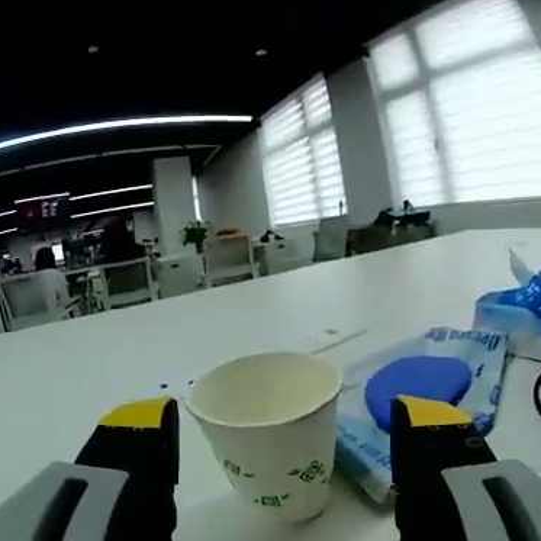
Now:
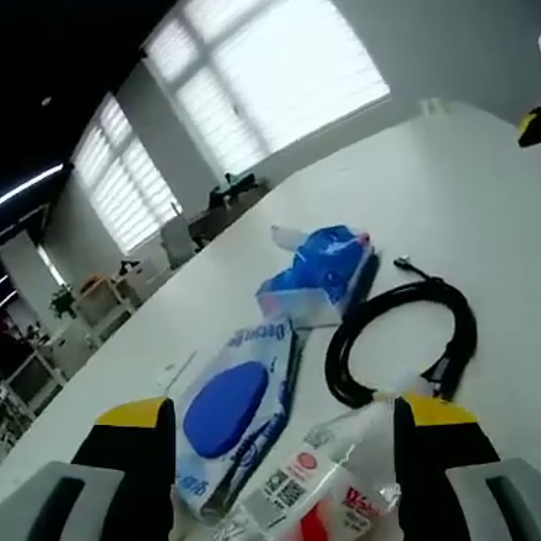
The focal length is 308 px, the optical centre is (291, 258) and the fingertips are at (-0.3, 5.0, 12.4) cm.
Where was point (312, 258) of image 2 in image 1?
out of view
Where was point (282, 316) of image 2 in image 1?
[500, 329]
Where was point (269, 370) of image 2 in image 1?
[474, 373]
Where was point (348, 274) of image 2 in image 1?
out of view
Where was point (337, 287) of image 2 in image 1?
out of view
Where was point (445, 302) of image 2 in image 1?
out of view
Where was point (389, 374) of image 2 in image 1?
out of view
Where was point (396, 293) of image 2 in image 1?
out of view
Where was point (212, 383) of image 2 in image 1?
[405, 362]
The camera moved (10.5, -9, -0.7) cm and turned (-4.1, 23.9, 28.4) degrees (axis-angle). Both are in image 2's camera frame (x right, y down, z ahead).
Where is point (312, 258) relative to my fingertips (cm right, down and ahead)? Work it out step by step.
Match in image 1: out of view, so can't triangulate
Depth ≈ 32.4 cm
Right of the camera = (x − centre x) × depth ÷ focal length = (312 − 291) × 32.4 ÷ 308 = 2.2 cm
Down from the camera = (y − centre y) × depth ÷ focal length = (258 − 258) × 32.4 ÷ 308 = 0.0 cm
From the fingertips = (right, down, depth) − fingertips = (2.2, 0.0, 32.4) − (-0.3, 5.0, 12.4) = (2.5, -5.0, 20.0) cm
Would closing now pinch that exact spot? no
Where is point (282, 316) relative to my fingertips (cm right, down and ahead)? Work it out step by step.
Match in image 1: (500, 329)
Lens distortion: too large to triangulate
Depth ≈ 32.2 cm
Right of the camera = (x − centre x) × depth ÷ focal length = (282 − 291) × 32.2 ÷ 308 = -0.9 cm
Down from the camera = (y − centre y) × depth ÷ focal length = (316 − 258) × 32.2 ÷ 308 = 6.1 cm
From the fingertips = (right, down, depth) − fingertips = (-0.9, 6.1, 32.2) − (-0.3, 5.0, 12.4) = (-0.6, 1.1, 19.8) cm
Would closing now pinch that exact spot? no
